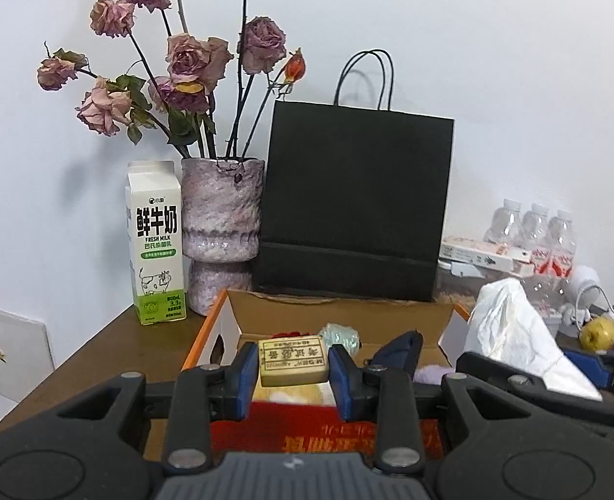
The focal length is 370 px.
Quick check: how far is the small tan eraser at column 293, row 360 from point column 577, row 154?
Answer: About 686 mm.
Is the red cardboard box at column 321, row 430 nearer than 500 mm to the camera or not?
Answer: yes
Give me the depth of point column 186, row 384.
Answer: Approximately 88 mm.
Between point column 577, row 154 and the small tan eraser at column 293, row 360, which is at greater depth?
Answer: The more distant is point column 577, row 154.
